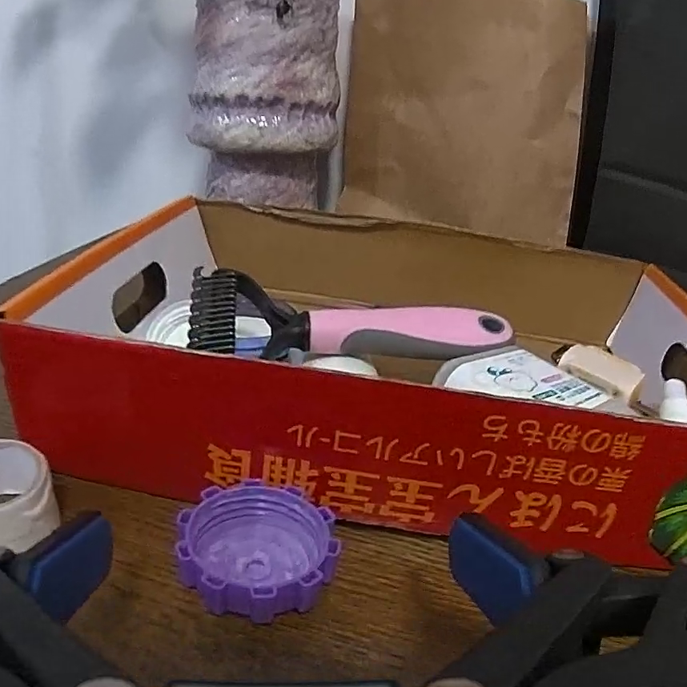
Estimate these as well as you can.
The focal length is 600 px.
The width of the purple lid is 5.2 centimeters.
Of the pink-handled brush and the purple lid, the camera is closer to the purple lid.
